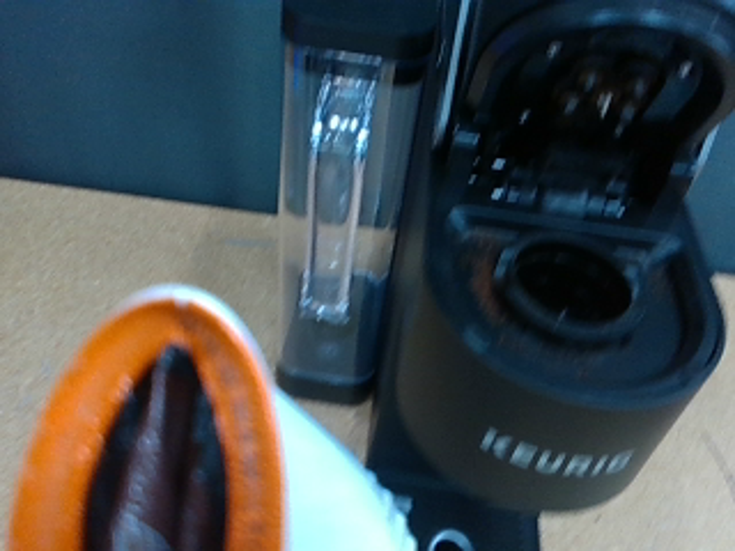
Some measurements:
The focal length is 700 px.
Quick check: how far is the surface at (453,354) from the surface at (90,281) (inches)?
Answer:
17.5
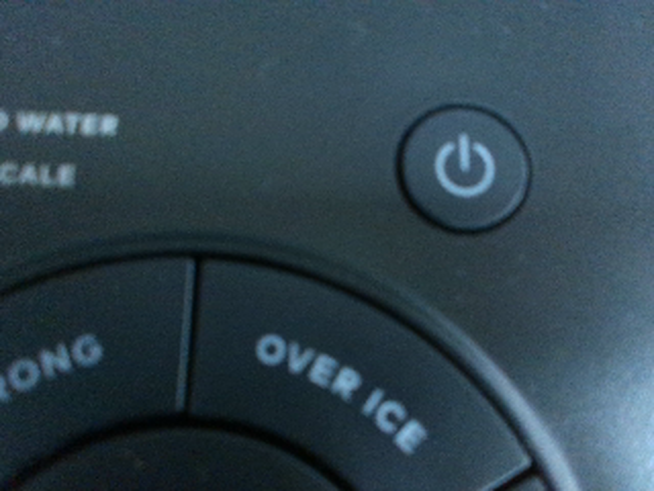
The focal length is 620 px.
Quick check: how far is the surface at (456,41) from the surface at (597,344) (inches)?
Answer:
1.2
